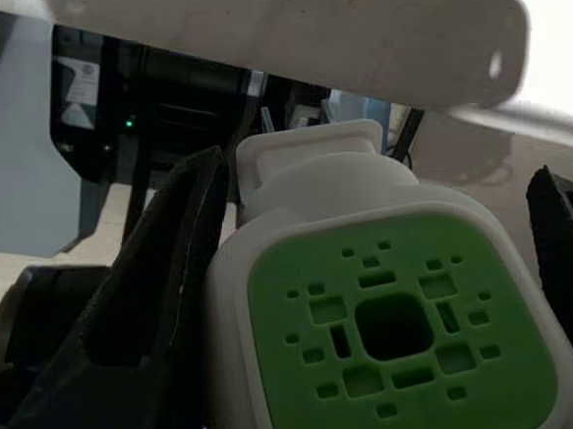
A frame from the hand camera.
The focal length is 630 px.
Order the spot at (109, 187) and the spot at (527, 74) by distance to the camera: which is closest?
The spot at (527, 74)
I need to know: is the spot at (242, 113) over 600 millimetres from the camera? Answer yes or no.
Yes
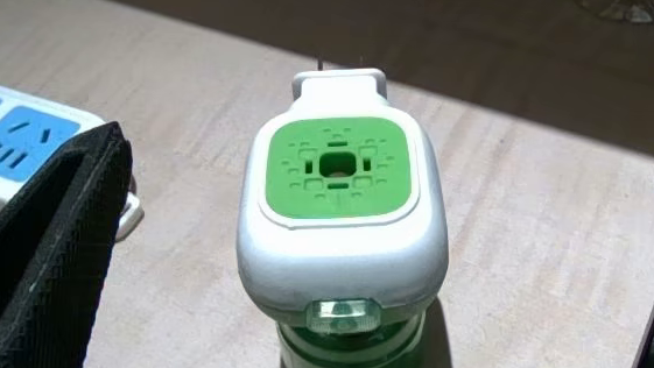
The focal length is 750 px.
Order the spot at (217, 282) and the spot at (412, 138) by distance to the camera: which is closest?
The spot at (412, 138)
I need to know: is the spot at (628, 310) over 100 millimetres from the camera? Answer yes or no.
Yes
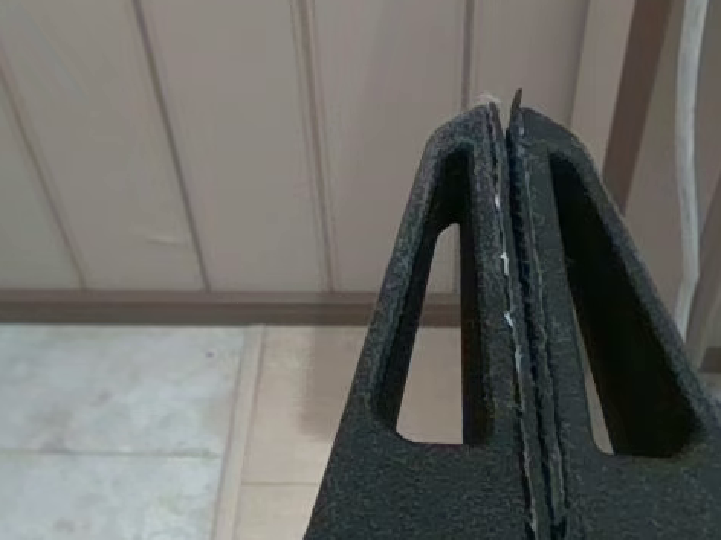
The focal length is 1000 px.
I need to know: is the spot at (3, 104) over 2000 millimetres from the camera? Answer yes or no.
No
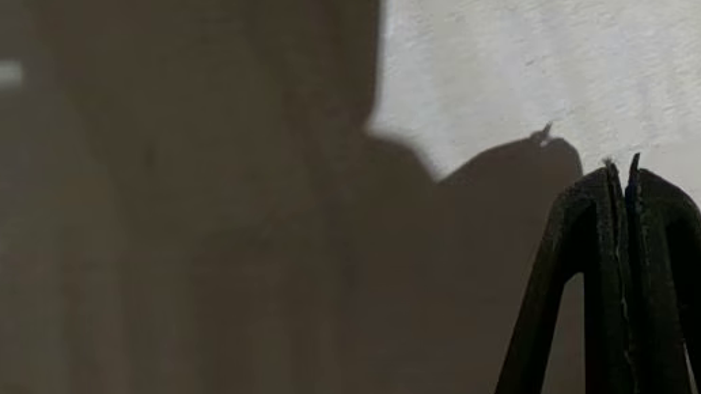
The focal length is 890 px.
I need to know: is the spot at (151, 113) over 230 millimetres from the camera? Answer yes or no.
No
